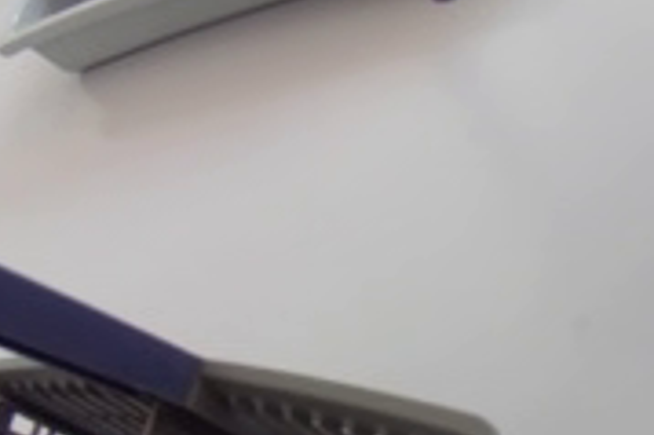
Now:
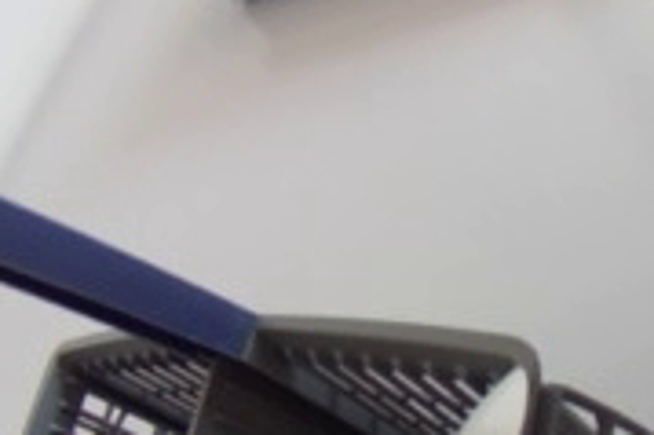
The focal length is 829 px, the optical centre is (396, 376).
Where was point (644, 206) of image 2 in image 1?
[426, 312]
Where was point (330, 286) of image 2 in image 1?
hidden
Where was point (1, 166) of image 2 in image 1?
out of view
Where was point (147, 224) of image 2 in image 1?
out of view
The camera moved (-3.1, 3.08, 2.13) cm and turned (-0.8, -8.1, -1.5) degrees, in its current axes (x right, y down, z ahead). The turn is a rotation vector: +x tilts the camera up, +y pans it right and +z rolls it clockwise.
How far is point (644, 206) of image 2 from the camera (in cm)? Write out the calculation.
Match in image 1: (426, 312)
Lens distortion: too large to triangulate
Depth ~ 26.4 cm
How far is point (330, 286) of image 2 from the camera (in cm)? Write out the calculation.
Match in image 1: hidden, so can't triangulate
Depth ~ 34.0 cm
